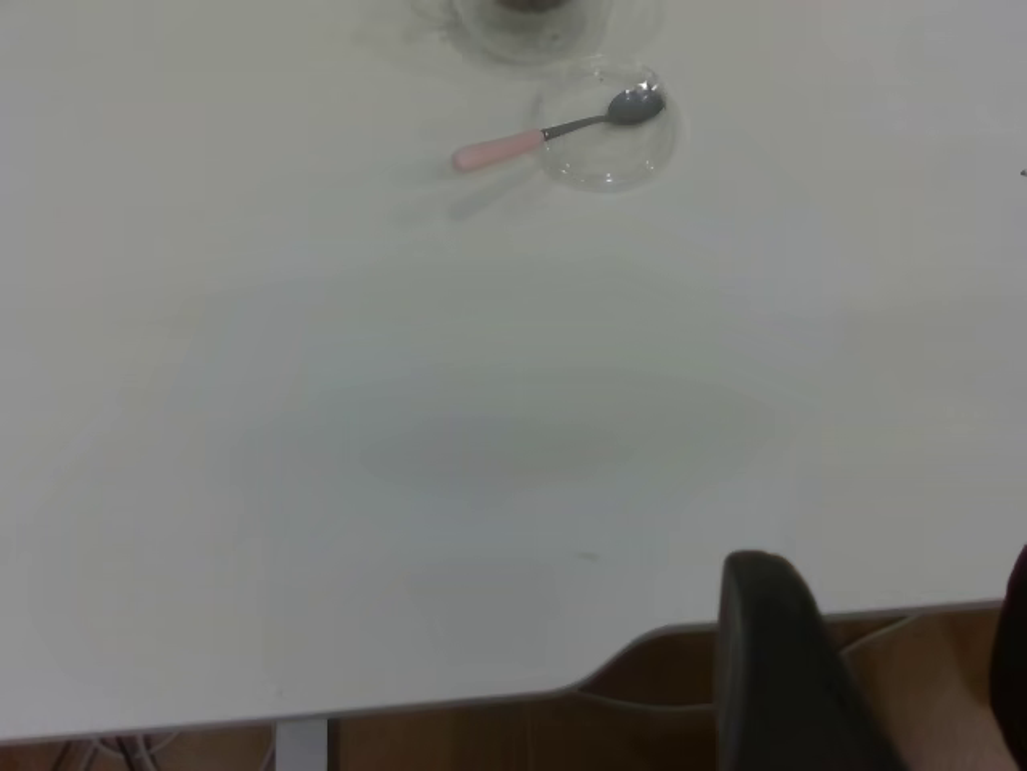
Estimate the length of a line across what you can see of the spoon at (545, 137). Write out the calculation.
Actual span ~ 13.1 cm
Edge pixels: (456, 169), (662, 96)
Span in pixels = sqrt((662 - 456)**2 + (169 - 96)**2) = 219 px
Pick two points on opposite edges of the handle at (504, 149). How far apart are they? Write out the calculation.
Actual span ~ 5.6 cm
Edge pixels: (452, 163), (544, 140)
Span in pixels = sqrt((544 - 452)**2 + (163 - 140)**2) = 95 px
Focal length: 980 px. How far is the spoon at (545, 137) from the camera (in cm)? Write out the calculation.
Depth = focal length * actual span / span in pixels = 980 * 13.1 / 219 = 58.6 cm
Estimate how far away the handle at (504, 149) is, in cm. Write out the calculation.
Depth = focal length * actual span / span in pixels = 980 * 5.6 / 95 = 57.8 cm
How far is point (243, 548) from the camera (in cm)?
47.9
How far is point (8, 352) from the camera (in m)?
0.521
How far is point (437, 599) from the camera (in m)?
0.469
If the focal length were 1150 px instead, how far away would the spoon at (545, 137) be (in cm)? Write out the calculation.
Depth = focal length * actual span / span in pixels = 1150 * 13.1 / 219 = 68.8 cm
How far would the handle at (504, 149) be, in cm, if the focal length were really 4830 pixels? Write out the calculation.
Depth = focal length * actual span / span in pixels = 4830 * 5.6 / 95 = 284.7 cm
